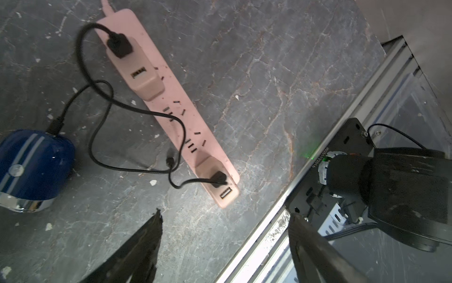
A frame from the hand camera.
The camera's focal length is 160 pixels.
Moving straight along its axis, the tool tip reaches the level of the pink power strip after 12 cm.
The left-right offset of the pink power strip with respect to the end effector is 6 cm left.
In the camera picture, the jaws need to travel toward the pink power strip by going up.
